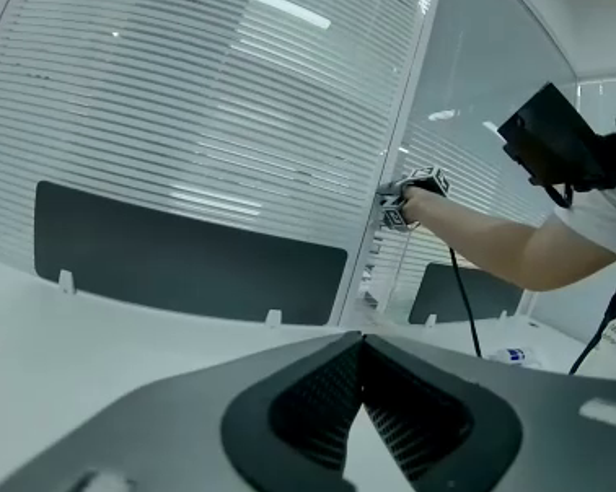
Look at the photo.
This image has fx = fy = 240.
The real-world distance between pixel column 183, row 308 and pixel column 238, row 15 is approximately 73 centimetres.
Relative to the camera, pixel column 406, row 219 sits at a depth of 51 centimetres.
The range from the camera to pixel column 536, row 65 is 66 centimetres.
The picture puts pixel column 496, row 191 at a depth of 79 centimetres.
